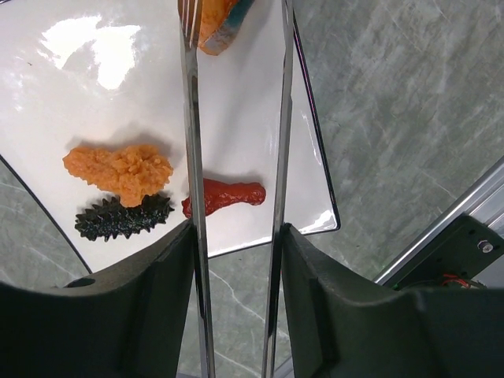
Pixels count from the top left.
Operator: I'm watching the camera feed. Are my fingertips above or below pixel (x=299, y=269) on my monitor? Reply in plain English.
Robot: In the picture, the fingertips are above pixel (x=299, y=269).
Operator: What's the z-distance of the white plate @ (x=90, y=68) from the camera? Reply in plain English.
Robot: 19.0 centimetres, roughly.
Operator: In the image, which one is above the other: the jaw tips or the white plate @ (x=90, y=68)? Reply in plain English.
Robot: The white plate @ (x=90, y=68) appears above the jaw tips in the image.
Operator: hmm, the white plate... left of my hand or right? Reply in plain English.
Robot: I'd say left.
